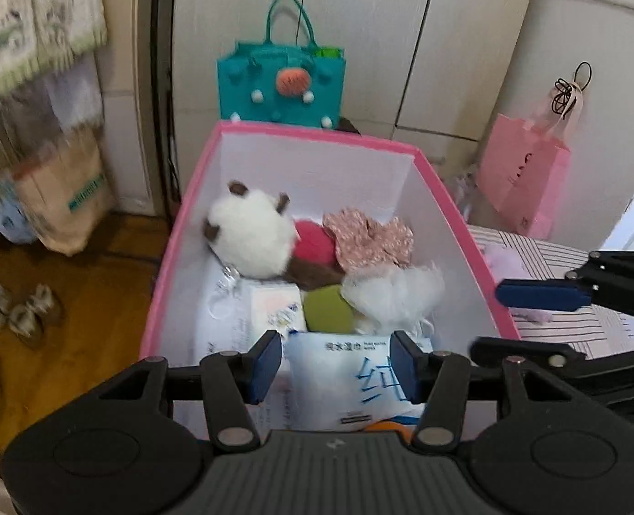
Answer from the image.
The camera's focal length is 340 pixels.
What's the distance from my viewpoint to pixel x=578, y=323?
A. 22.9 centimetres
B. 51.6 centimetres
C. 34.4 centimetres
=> C
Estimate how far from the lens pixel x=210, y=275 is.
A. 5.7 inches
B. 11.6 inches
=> B
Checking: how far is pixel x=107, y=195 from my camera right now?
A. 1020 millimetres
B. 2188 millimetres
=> A
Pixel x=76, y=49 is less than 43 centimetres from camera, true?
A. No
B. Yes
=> A
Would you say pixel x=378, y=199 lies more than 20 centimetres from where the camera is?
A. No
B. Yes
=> B
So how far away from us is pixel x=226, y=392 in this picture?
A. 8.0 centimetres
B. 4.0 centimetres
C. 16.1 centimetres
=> A
